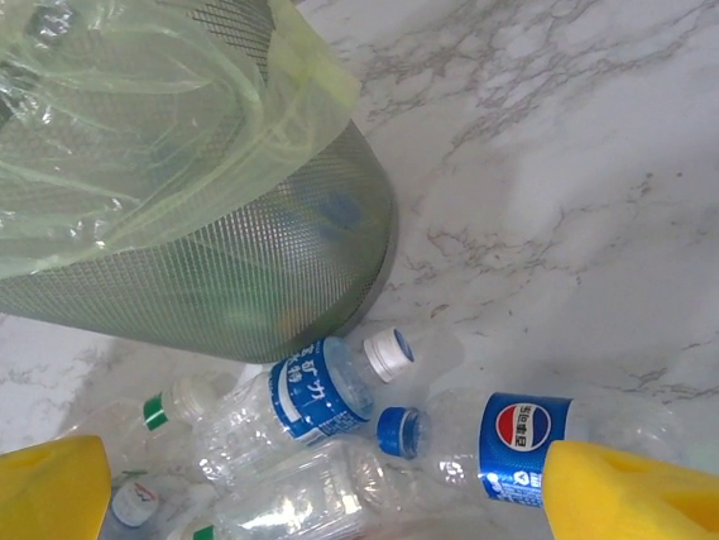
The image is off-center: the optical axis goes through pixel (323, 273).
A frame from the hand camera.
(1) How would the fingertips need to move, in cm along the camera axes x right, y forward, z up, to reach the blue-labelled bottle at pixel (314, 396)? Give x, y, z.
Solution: (-0.6, 21.5, -4.0)
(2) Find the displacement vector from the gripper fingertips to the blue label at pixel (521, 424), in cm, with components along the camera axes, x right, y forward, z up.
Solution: (10.0, 15.7, -4.0)
